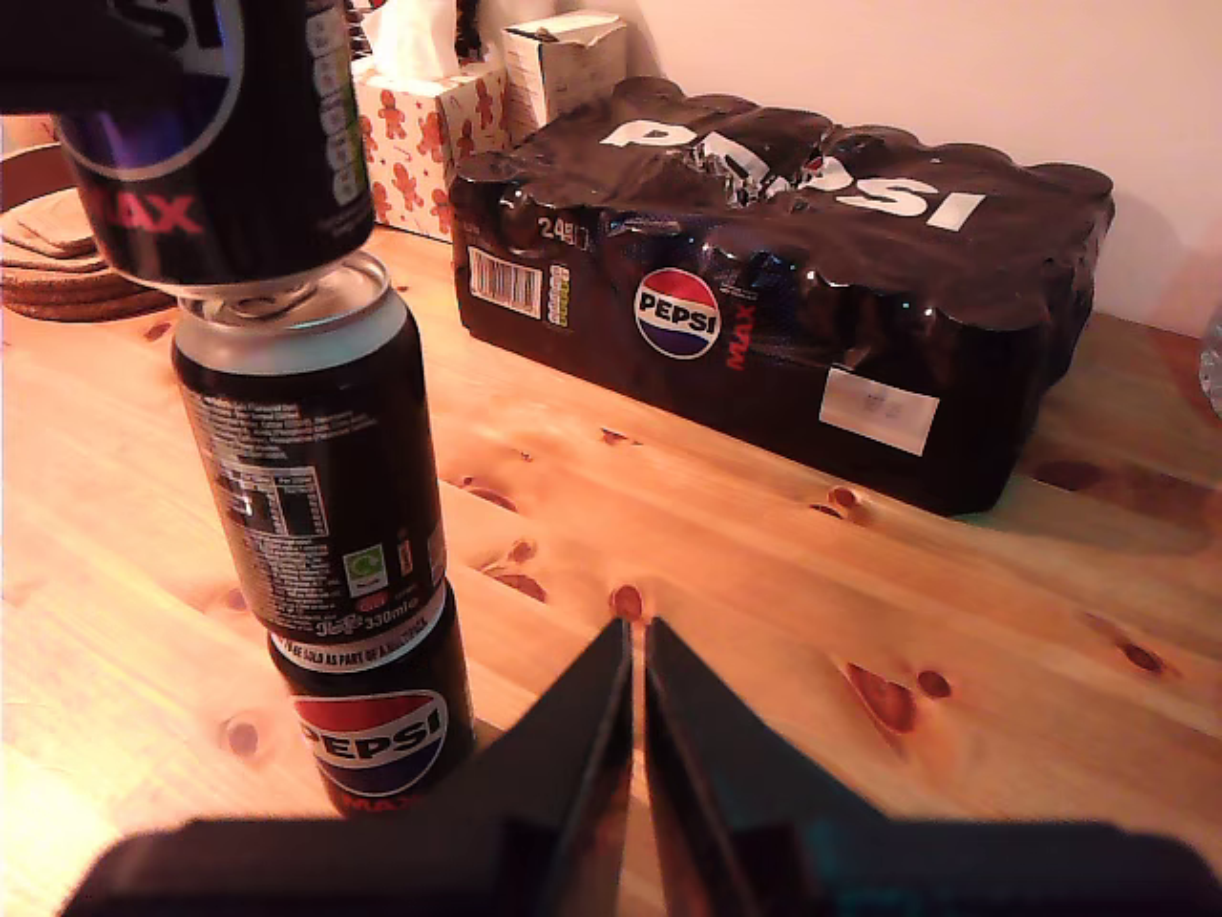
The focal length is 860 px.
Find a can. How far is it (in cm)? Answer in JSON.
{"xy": [222, 190], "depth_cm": 18.2}
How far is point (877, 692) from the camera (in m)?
0.403
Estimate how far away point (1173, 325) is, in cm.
64.5
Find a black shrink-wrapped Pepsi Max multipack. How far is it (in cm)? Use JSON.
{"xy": [860, 300], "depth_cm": 45.8}
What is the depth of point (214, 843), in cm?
5.5
